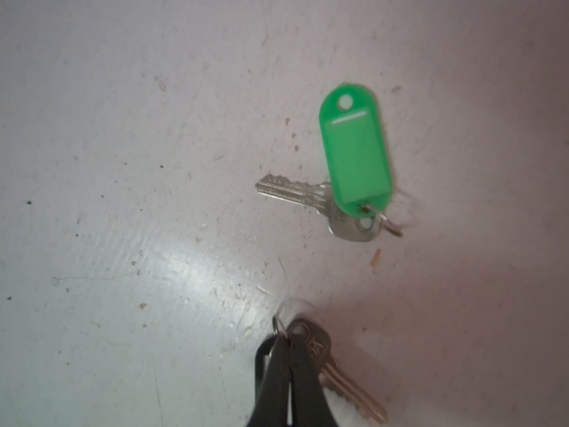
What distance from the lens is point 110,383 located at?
13.1 cm

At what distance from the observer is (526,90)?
0.283ft

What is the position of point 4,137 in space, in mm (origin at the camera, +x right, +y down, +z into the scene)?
(-158, -40, 137)

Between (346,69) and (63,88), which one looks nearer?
(346,69)

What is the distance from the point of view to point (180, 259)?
0.118 meters

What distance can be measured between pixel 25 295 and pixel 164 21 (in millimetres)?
161

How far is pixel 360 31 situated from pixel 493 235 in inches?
3.62

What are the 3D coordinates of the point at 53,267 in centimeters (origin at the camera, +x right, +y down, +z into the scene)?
(-12.8, 2.8, 13.5)

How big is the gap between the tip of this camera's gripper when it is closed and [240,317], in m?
0.030

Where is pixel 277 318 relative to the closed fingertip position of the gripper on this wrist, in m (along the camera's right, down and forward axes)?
(-0.005, -0.006, 0.015)

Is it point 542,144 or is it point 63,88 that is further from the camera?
point 63,88

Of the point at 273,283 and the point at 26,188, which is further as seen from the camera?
the point at 26,188

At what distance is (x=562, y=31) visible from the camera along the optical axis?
8.3 cm

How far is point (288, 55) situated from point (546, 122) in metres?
0.101

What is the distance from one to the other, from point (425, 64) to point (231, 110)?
82 millimetres

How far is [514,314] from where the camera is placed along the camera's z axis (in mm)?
90

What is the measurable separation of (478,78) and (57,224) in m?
0.209

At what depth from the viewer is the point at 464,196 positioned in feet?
0.302

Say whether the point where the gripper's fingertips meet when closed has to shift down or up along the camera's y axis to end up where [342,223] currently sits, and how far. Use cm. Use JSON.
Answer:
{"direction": "up", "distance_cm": 4.6}

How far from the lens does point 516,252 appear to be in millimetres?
89

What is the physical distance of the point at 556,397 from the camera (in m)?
0.089

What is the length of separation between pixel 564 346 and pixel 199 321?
149mm

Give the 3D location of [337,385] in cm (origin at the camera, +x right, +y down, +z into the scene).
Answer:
(2.3, 6.8, 10.2)

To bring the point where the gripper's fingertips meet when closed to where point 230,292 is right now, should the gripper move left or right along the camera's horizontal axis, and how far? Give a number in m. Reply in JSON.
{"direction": "left", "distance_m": 0.027}

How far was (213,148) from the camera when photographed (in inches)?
4.42
